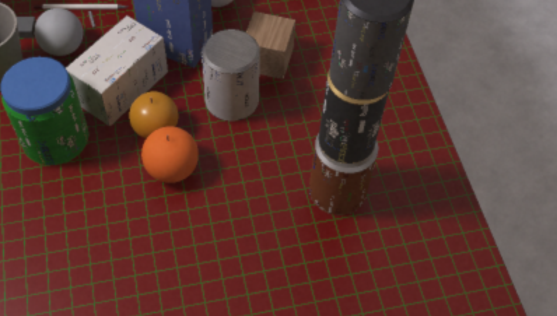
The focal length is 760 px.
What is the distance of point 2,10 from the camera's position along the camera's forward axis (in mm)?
1006

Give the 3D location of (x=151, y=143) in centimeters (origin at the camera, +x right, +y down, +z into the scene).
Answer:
(-15.7, -1.8, 93.6)

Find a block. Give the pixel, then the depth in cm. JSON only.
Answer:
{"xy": [273, 42], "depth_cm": 103.3}

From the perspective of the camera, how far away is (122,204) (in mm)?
957

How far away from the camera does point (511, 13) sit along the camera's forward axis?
210.3 cm

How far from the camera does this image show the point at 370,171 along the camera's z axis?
89.3cm

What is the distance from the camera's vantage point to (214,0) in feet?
3.64

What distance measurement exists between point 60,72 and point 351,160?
36.7 cm

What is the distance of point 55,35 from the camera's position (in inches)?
40.70

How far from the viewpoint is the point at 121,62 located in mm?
988

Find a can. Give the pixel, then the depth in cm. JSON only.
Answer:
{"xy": [370, 32], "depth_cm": 68.2}

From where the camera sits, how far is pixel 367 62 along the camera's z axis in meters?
0.71

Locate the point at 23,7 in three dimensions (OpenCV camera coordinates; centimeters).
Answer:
(-38.6, -22.8, 113.3)
